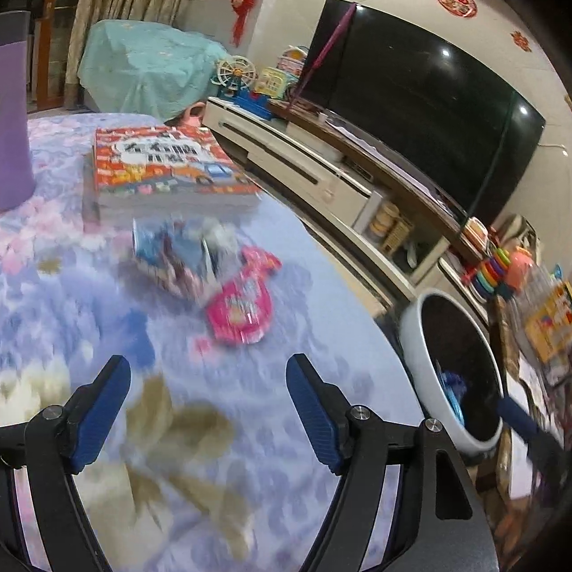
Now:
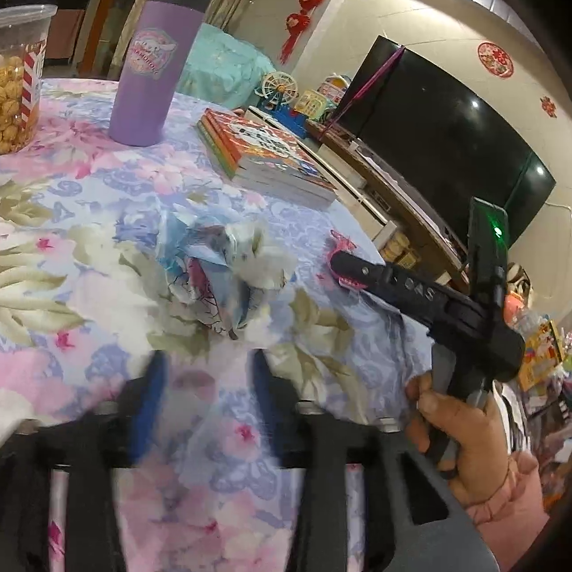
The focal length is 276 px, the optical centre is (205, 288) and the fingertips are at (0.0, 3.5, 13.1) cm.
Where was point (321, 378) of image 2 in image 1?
[165, 504]
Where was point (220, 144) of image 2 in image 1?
[95, 176]
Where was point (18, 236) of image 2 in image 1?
out of view
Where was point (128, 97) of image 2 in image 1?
out of view
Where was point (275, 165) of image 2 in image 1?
[154, 187]
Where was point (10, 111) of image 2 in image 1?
out of view
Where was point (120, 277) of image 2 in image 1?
out of view
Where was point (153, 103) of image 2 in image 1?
[5, 159]
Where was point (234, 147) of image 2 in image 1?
[100, 180]
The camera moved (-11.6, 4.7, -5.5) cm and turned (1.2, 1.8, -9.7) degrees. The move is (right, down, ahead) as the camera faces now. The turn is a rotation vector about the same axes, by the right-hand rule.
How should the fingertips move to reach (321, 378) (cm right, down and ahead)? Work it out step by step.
In image 1: (165, 504)
Lens distortion: too large to triangulate
Depth by eye ≈ 15.9 cm
Right of the camera ≈ 7.4 cm
Down from the camera ≈ 5.8 cm
Offset = (right, down, depth) − fingertips = (7.4, 5.8, 15.9) − (0.0, 3.5, 13.1) = (7.4, 2.3, 2.8) cm
Would closing now pinch that exact spot? no
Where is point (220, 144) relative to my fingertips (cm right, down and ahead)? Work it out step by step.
In image 1: (95, 176)
Lens distortion: too large to triangulate
Depth by eye ≈ 29.9 cm
Right of the camera ≈ 1.7 cm
Down from the camera ≈ -17.3 cm
Offset = (right, down, depth) − fingertips = (1.7, -17.3, 29.9) − (0.0, 3.5, 13.1) = (1.7, -20.8, 16.8) cm
Would closing now pinch that exact spot? no
